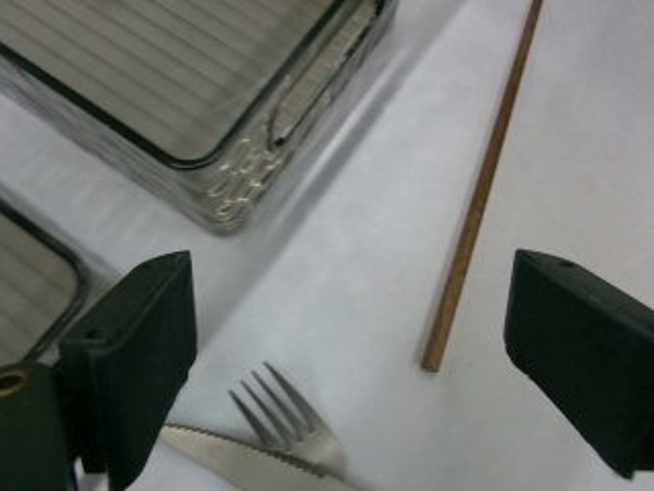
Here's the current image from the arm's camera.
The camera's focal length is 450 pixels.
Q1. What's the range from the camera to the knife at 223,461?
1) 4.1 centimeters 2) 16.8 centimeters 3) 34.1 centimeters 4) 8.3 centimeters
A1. 2

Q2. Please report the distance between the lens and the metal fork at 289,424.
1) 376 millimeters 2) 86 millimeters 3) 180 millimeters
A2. 3

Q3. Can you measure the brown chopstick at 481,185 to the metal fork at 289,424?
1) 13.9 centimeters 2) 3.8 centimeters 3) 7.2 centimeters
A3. 1

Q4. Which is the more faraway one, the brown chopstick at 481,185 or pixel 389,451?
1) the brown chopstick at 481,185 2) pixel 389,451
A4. 1

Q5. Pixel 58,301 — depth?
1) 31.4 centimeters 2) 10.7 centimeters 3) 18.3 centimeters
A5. 3

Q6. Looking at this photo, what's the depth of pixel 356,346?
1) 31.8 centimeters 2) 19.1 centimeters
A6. 2

